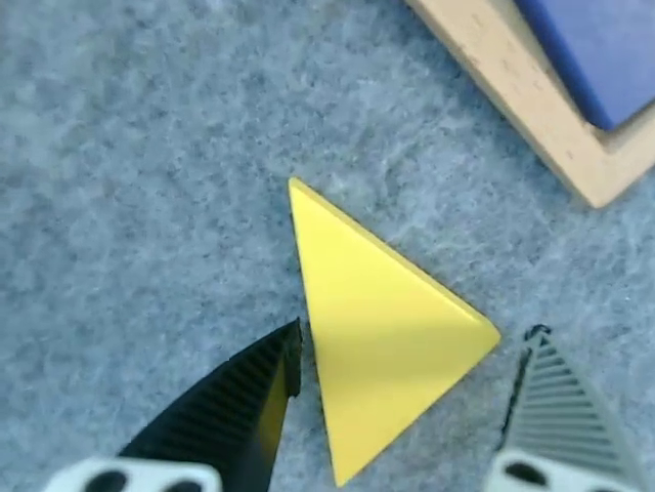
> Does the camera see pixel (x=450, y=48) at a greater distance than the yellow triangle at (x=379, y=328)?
No.
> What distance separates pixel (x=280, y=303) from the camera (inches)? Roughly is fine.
About 5 in.
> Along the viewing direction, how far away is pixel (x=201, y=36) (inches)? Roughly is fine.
About 4 in.
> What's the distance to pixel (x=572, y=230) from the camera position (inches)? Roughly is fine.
About 5 in.
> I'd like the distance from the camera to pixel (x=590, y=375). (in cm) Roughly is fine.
About 14 cm.
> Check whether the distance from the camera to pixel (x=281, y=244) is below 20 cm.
Yes.
